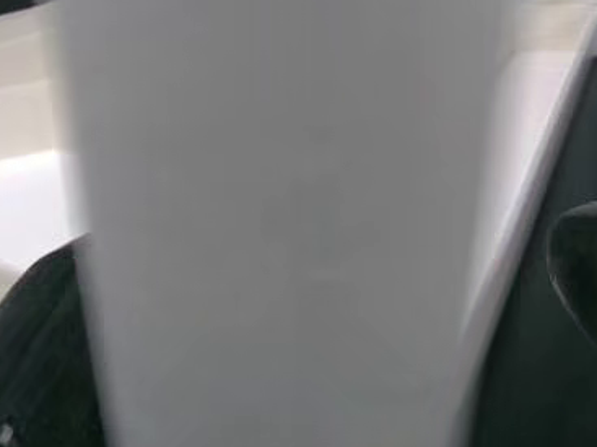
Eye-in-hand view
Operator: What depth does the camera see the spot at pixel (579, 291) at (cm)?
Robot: About 9.4 centimetres.
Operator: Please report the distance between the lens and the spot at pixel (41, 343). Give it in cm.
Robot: About 6.5 centimetres.
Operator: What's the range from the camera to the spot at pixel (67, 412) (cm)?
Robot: I'd say 6.7 centimetres.
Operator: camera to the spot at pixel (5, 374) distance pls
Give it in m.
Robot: 0.062 metres.
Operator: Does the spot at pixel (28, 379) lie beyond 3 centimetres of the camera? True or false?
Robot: true
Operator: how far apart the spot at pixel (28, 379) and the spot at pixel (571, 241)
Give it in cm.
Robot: About 7.4 centimetres, straight-line.
